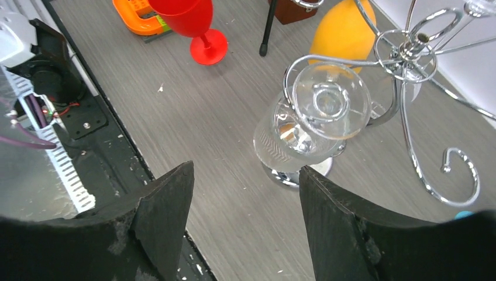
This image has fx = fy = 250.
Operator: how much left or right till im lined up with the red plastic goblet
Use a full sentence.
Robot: I need to move sideways to line up with the red plastic goblet, and the move is 3 inches to the left.
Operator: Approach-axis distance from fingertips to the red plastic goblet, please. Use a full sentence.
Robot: Along the gripper's pointing direction, the red plastic goblet lies ahead of the fingertips by 10 inches.
